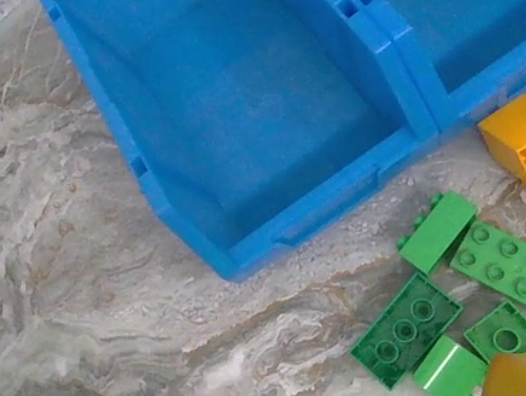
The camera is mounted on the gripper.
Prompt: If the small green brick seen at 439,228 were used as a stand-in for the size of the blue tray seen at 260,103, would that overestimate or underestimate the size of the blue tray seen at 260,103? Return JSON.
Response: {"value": "underestimate"}

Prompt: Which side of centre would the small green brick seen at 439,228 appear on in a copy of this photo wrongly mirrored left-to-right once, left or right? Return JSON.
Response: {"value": "left"}

